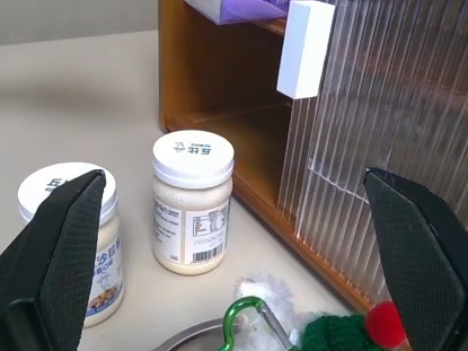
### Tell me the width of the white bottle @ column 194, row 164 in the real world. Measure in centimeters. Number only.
5.1

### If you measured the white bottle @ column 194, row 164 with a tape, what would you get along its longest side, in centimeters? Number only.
10.1

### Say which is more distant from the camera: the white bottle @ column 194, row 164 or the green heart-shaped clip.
white bottle

